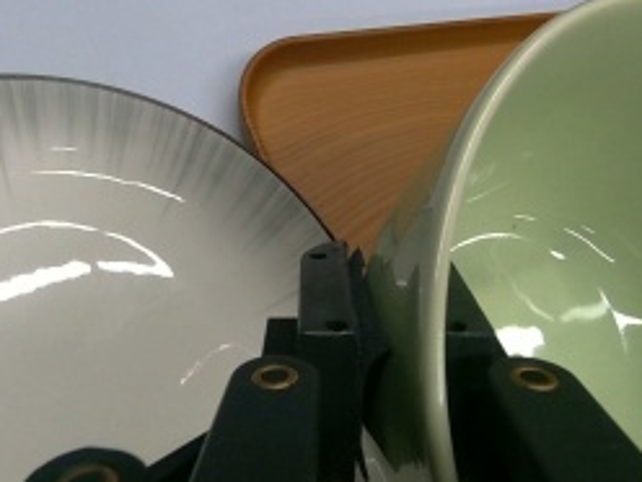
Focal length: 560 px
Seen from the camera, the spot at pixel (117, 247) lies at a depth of 174mm.
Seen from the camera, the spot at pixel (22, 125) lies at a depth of 163mm.
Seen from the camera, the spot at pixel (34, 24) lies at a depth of 195mm.
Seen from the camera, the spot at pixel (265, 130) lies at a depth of 213mm.
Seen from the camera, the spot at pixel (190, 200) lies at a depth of 182mm.
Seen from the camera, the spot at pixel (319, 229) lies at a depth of 175mm.
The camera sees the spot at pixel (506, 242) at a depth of 174mm.
